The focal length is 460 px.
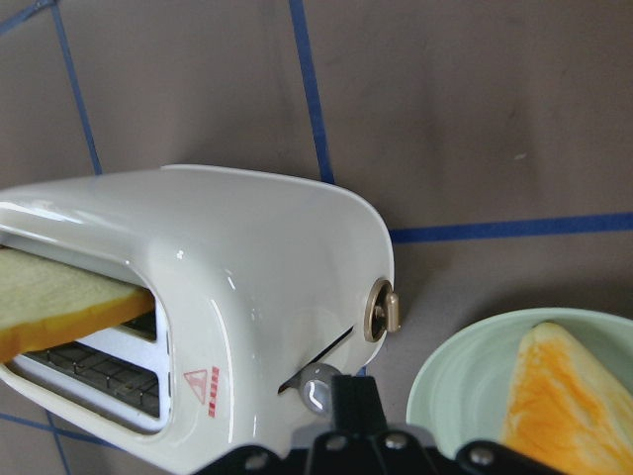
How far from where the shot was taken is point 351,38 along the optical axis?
0.957 feet

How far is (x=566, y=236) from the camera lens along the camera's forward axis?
265mm

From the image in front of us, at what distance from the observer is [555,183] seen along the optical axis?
26.0 centimetres

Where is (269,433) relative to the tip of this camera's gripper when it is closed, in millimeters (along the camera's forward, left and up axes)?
(35, 33, -25)

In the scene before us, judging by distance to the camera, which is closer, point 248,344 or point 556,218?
point 248,344

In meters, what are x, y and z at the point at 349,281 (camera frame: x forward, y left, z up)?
(0.245, -0.015, -0.025)

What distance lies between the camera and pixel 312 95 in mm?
315

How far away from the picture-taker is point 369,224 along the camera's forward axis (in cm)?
28.4

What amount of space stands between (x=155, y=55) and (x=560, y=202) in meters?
0.318

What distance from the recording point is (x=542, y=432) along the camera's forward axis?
254 millimetres

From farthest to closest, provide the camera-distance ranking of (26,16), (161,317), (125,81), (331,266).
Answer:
(26,16)
(125,81)
(331,266)
(161,317)

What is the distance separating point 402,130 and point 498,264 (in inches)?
4.13

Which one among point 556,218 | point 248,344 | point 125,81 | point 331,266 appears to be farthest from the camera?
point 125,81

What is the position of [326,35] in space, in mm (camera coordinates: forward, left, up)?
(299, -3, 130)

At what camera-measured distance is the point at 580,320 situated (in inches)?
10.25

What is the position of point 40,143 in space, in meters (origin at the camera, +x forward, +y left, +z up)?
(0.472, 0.293, 0.094)

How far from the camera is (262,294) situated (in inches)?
7.31

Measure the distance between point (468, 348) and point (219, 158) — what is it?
23.5 centimetres

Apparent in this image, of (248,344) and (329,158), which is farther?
(329,158)

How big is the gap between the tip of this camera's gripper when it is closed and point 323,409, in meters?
0.037

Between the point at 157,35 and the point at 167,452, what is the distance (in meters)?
0.306

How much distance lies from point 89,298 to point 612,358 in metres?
0.283

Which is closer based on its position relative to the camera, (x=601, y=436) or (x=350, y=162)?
(x=601, y=436)

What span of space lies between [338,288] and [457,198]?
0.107 m

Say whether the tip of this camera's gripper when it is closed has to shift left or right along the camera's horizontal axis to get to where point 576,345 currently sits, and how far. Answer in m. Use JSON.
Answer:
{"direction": "right", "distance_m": 0.133}

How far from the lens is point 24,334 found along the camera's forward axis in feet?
0.582

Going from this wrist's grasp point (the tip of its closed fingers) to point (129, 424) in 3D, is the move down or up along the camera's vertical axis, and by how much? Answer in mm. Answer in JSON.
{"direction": "down", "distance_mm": 37}
